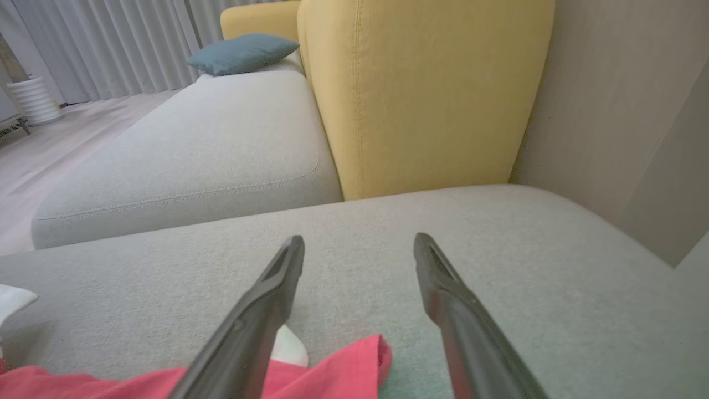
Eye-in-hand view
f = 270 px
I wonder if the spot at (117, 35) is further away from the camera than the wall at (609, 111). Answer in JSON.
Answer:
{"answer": true}
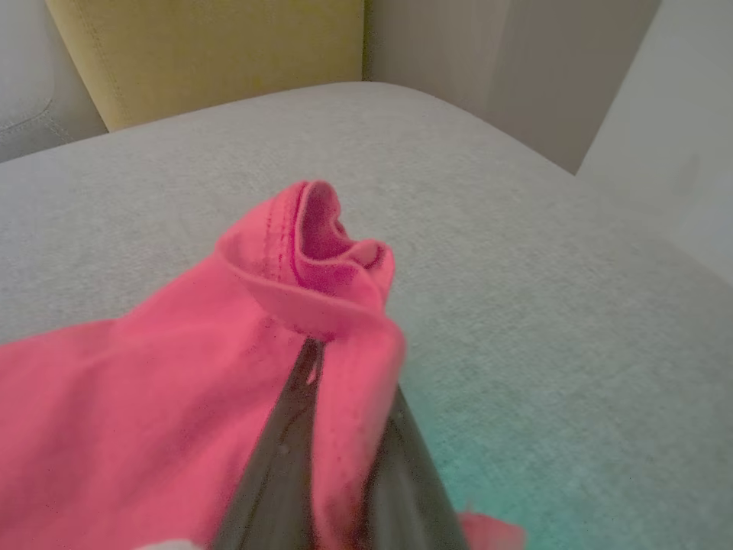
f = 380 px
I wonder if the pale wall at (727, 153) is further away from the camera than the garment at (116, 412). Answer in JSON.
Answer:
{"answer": true}
